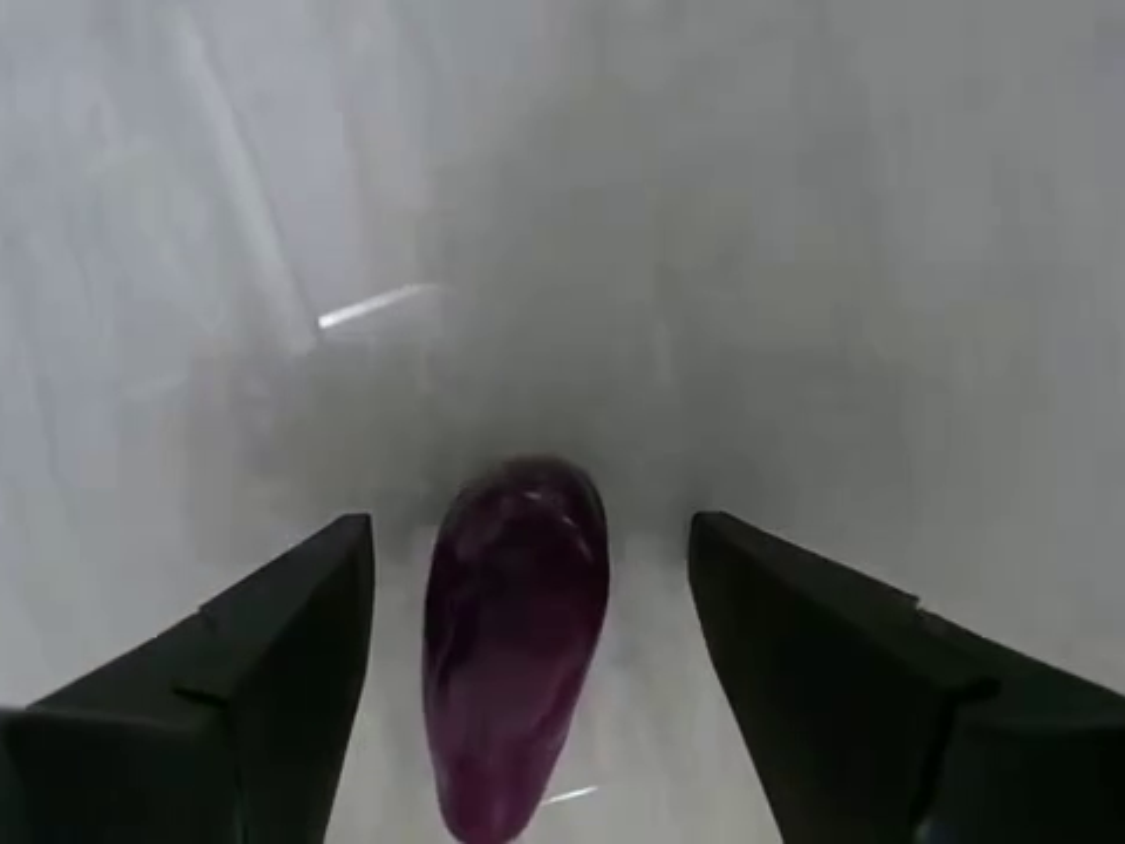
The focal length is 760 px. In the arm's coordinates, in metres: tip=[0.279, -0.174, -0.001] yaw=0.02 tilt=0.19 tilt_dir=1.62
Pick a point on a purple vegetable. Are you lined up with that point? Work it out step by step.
Purple vegetable: at (516, 634)
Where the gripper would land: (533, 562)
Offset right in the image ≈ -0.003 m
Offset up in the image ≈ -0.003 m
Image right, in the arm's axes = (cos(yaw), sin(yaw)) = (cos(0.02), sin(0.02)) = (1.000, 0.020)
Image up, in the arm's axes = (-sin(yaw), cos(yaw)) = (-0.020, 1.000)
Move = offset right × image right + offset up × image up = -0.003 × (1.000, 0.020) + (-0.003) × (-0.020, 1.000) = (-0.003, -0.003) m
Goal = tip + move = (0.279, -0.174) + (-0.003, -0.003) = (0.276, -0.177) m
Distance to move = √((-0.003)² + (-0.003)²) = 0.004 m
Lined up (within 0.02 m)? 0.004 < 0.02, so yes
